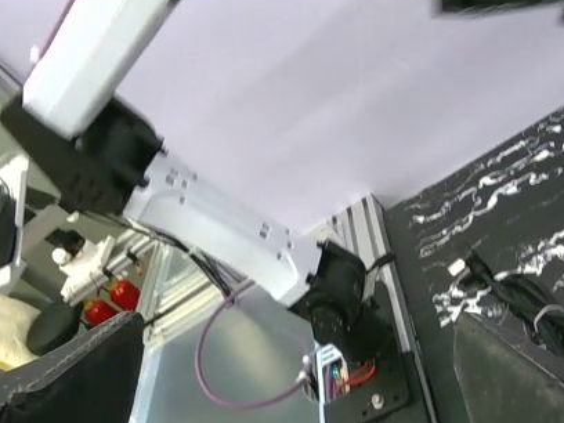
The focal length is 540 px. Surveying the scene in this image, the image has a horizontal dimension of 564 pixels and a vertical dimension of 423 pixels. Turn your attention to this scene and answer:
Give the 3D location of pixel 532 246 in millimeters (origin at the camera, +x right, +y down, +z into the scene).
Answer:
(280, 39, 591)

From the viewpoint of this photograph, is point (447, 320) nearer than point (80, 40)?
No

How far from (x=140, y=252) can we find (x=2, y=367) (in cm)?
100.7

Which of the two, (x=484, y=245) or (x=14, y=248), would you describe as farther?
(x=14, y=248)

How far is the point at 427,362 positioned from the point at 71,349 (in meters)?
0.53

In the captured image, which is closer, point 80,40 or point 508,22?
point 80,40

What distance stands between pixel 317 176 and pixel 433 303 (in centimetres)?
31.7

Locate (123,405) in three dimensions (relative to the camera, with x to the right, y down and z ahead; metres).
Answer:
(-0.039, 0.048, 0.131)

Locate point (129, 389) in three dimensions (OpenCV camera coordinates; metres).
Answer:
(-0.038, 0.045, 0.135)

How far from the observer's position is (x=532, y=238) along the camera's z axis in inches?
23.58

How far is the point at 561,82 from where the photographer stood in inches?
29.71

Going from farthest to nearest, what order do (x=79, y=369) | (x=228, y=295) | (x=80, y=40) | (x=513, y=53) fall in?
(x=228, y=295)
(x=513, y=53)
(x=80, y=40)
(x=79, y=369)

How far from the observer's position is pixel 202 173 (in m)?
0.88

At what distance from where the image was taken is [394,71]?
0.77 metres

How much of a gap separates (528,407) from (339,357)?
592 millimetres

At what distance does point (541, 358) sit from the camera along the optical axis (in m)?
0.10

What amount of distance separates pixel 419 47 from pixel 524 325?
0.41 meters

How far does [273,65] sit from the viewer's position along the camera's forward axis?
2.548ft

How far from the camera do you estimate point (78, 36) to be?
1.339 ft

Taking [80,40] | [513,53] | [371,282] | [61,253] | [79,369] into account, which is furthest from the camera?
[61,253]

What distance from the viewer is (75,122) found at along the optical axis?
460mm

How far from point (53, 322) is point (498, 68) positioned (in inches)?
76.15

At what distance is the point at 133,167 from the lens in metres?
0.51
